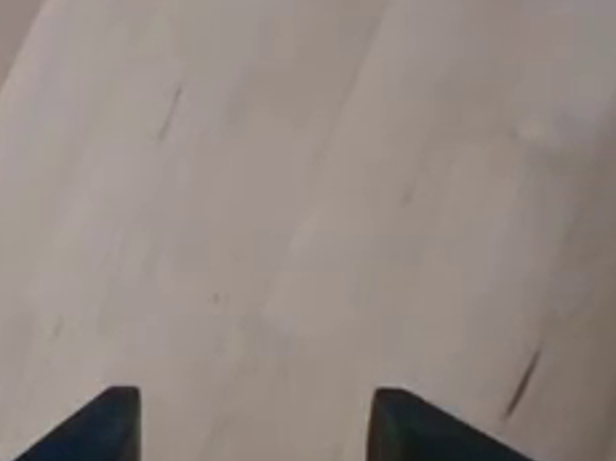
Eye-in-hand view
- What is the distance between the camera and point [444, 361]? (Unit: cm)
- The range from the camera to point [444, 361] is 32.8 cm.
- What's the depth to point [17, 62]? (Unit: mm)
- From where the picture was taken, point [17, 62] is about 367 mm away.
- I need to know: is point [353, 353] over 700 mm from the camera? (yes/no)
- no
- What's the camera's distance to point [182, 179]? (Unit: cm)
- Seen from the camera, point [182, 179] lies at a depth of 35.0 cm.
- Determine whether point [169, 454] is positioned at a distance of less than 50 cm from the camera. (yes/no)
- yes
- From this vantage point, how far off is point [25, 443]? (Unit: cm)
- From the lens, point [25, 443] is about 31.9 cm away.
